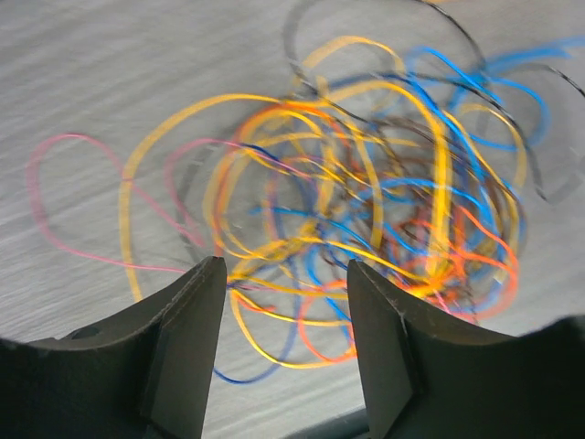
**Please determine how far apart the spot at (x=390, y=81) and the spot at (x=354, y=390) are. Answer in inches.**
9 in.

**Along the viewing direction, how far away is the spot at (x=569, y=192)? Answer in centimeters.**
25 cm.

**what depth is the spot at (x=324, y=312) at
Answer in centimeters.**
26 cm.

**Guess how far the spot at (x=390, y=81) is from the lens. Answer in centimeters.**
22 cm.

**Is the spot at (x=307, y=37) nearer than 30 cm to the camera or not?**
Yes.

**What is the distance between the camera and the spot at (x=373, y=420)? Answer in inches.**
4 in.

